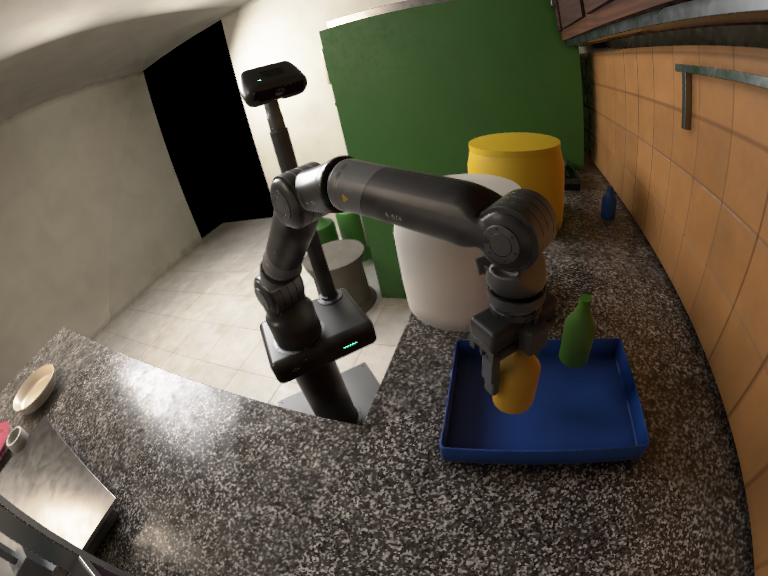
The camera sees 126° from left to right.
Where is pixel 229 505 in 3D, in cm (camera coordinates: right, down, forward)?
(-28.7, 40.5, 52.0)

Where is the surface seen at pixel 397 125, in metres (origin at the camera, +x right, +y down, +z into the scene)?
(0.075, -0.900, 1.797)

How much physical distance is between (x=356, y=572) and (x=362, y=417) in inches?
38.53

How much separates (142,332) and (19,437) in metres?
2.609

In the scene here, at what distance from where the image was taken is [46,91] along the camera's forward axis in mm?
1839

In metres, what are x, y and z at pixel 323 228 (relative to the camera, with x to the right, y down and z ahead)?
(-0.469, -0.461, 2.660)

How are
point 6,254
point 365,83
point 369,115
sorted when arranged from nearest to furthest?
point 365,83 < point 369,115 < point 6,254

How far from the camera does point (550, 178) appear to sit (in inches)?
38.49

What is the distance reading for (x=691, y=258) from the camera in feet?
2.021

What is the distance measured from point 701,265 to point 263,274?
1.060 m

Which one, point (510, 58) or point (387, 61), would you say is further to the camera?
point (387, 61)

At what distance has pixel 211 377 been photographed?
217.5cm

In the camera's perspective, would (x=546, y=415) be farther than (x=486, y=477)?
Yes

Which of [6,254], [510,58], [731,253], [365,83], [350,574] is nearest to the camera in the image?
[350,574]

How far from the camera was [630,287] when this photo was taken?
2.600 ft

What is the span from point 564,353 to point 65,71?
12.909 feet

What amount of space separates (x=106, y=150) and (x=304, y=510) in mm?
4408

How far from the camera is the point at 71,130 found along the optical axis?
8.063 ft

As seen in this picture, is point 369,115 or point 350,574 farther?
point 369,115

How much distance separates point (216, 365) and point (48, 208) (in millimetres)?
2668

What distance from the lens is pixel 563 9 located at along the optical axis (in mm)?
990

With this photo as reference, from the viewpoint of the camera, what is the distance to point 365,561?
1.367 ft

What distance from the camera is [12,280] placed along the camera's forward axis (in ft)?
6.674
